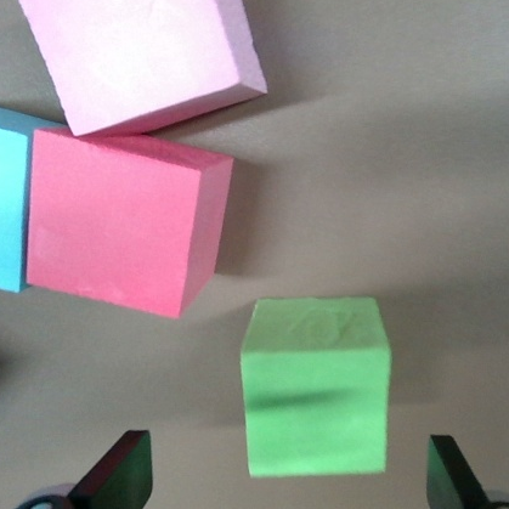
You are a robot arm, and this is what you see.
### In this image, is the green block at pixel (317, 354) narrower than 0.11 meters? True or false?
True.

### How far does the camera sit from the green block at pixel (317, 354)?
Approx. 0.187 meters.

